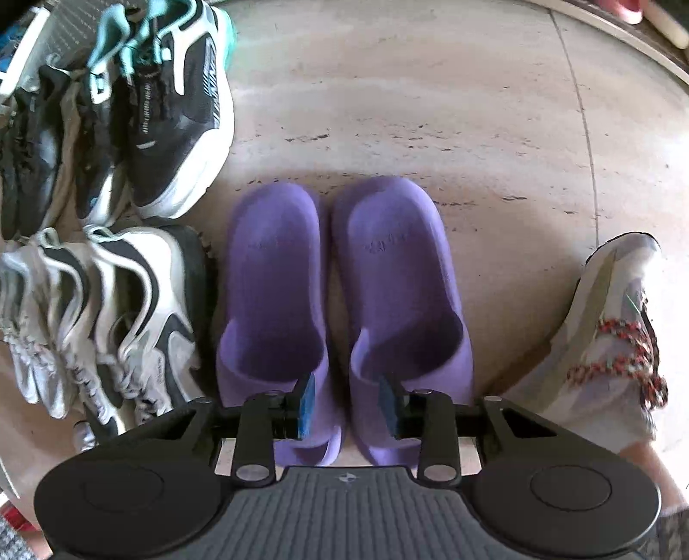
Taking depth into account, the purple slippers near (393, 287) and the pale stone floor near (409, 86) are 0.192 m apart.
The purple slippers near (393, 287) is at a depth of 0.246 m.
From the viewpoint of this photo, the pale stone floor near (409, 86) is 0.252 m away.
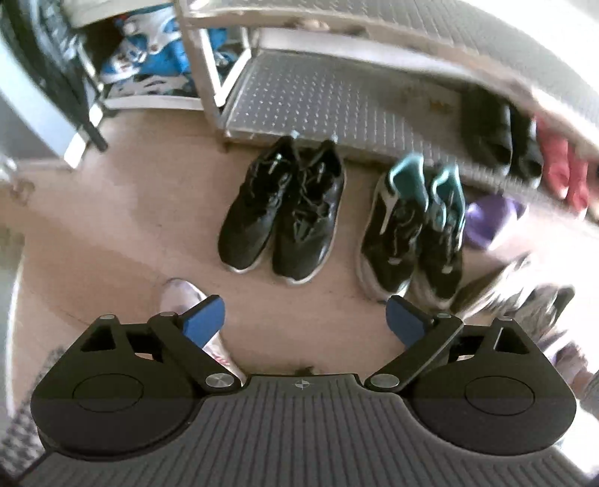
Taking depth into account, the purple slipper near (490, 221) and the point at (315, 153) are 0.371 m apart.
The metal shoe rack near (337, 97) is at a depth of 0.547 m.
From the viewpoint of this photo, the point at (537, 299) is 0.420 m away.
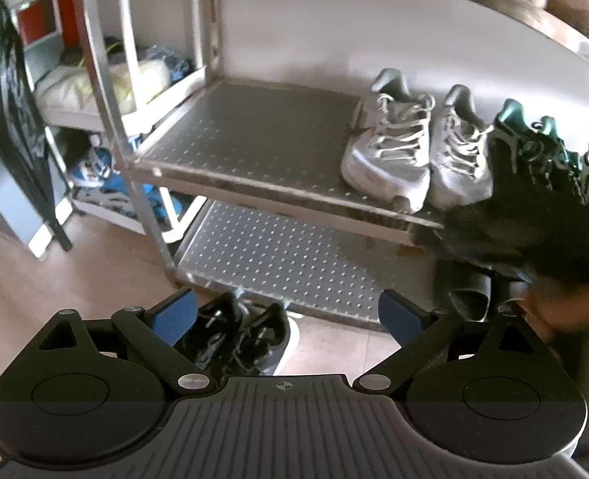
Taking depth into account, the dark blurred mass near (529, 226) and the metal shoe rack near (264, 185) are 0.329 m apart.
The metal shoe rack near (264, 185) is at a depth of 0.357 m.
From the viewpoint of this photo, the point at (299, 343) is 0.561 m away.
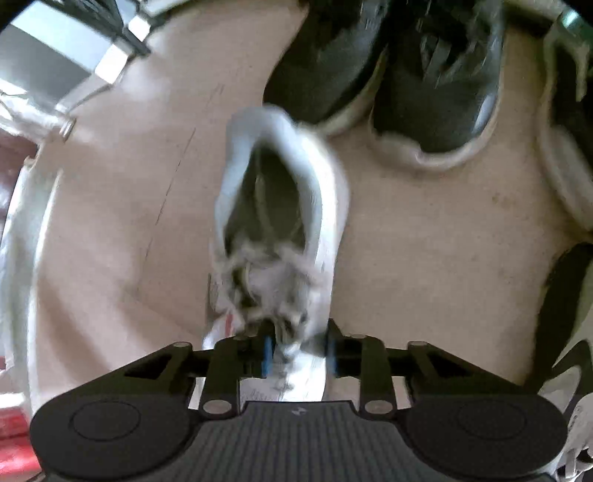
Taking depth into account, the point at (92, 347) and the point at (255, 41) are 0.502 m apart.
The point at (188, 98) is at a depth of 0.311 m.
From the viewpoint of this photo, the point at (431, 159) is 0.176 m away.
